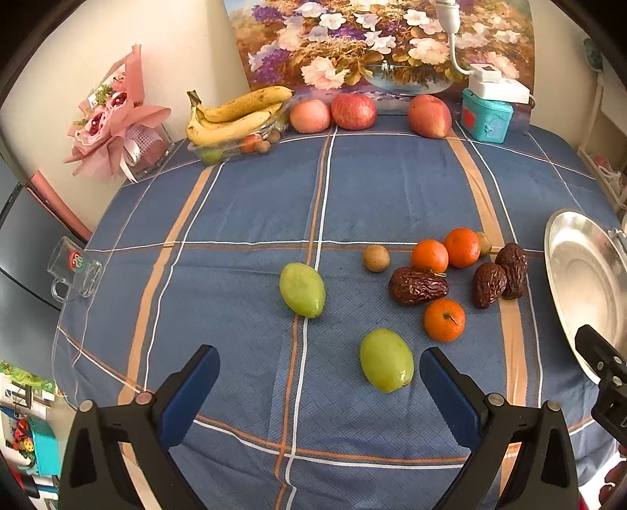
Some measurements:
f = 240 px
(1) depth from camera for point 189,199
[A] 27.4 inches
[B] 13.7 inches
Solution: B
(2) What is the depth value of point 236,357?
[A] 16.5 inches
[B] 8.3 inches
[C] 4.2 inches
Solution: B
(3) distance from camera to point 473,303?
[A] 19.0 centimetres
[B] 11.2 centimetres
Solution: A
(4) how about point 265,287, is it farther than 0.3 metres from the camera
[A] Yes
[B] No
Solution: B
